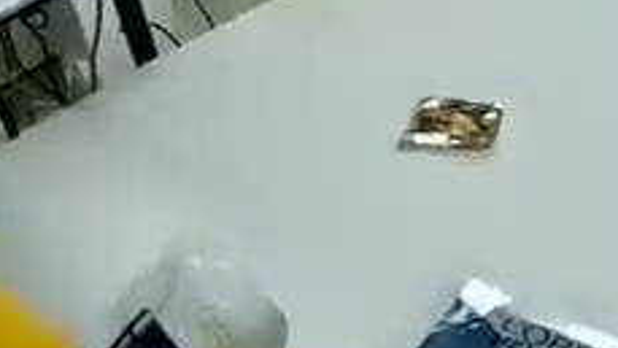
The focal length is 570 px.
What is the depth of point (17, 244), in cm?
36.2
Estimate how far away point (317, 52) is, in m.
0.53
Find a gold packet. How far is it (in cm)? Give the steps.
Position in the image: (443, 125)
Opposite edges: (408, 124), (500, 124)
Size in the image = 500 - 408 = 92 px
Physical size ~ 6.4 cm
Depth = focal length * physical size / size in the image = 570 * 6.4 / 92 = 39.7 cm
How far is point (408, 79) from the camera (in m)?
0.45
